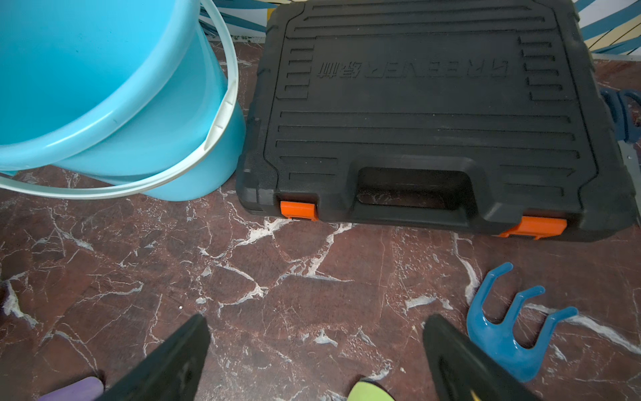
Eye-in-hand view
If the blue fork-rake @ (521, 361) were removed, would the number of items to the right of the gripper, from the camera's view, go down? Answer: yes
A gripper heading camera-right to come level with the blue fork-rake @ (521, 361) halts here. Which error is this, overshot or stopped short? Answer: stopped short
